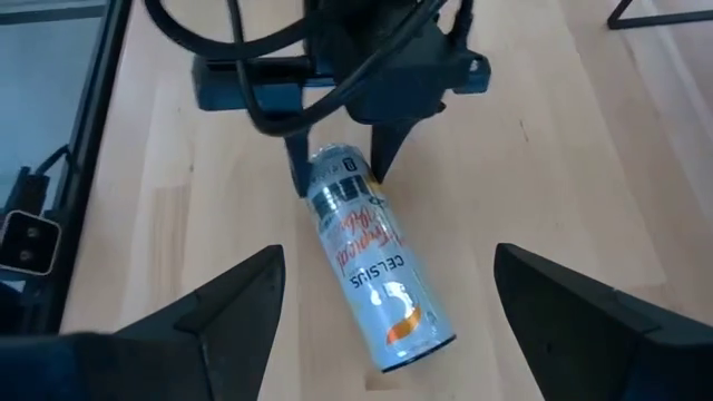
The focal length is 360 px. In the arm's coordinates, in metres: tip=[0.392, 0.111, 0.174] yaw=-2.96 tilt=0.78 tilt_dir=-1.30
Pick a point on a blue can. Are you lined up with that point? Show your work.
Blue can: at (404, 324)
Going straight down, the gripper lands at: (391, 307)
Gap right in the picture ≈ 0.007 m
Gap up in the picture ≈ -0.010 m
Picture right, in the arm's axes = (cos(yaw), sin(yaw)) = (cos(-2.96), sin(-2.96)) = (-0.984, -0.181)
Picture up, in the arm's axes = (-sin(yaw), cos(yaw)) = (0.181, -0.984)
Move = gap right × picture right + gap up × picture up = 0.007 × (-0.984, -0.181) + (-0.010) × (0.181, -0.984) = (-0.009, 0.009) m
Target = tip + move = (0.392, 0.111) + (-0.009, 0.009) = (0.383, 0.120) m
Length of the move = √((-0.009)² + 0.009²) = 0.013 m
Lined up (within 0.02 m)? 0.013 < 0.02, so yes
